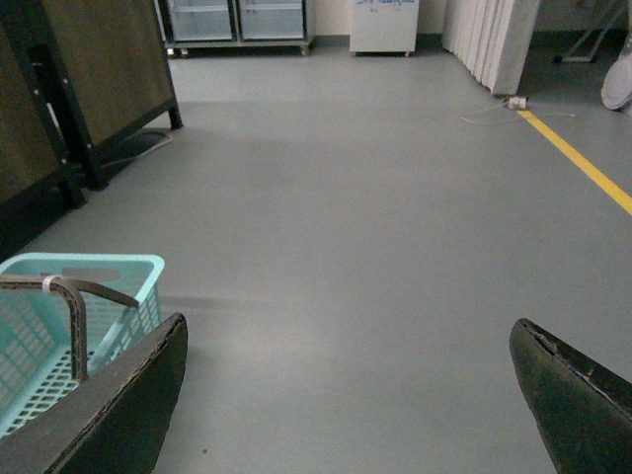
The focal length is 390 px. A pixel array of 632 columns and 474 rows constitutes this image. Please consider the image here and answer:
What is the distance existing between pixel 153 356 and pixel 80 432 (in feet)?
0.066

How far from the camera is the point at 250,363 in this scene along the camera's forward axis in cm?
74.1

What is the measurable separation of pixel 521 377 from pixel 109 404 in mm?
90

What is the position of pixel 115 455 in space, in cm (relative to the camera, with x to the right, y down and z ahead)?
(-3.6, 3.8, 7.0)

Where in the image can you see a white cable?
[493, 114]

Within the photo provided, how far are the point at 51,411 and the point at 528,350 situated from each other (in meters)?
0.098

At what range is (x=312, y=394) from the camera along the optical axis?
68.5cm

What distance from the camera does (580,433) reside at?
77 mm

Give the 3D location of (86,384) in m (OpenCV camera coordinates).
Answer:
(-0.042, 0.026, 0.071)

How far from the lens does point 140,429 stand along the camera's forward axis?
0.077 meters

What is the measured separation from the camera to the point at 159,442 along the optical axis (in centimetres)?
8.6

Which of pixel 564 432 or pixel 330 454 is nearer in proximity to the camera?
pixel 564 432

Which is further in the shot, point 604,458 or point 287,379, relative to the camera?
point 287,379

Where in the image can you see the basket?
(148, 267)

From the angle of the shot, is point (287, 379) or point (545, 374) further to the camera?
point (287, 379)

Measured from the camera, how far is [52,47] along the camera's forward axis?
1108mm

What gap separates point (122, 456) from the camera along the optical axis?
0.072 metres

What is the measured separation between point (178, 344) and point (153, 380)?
13 millimetres

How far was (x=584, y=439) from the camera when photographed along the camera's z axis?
0.249 feet
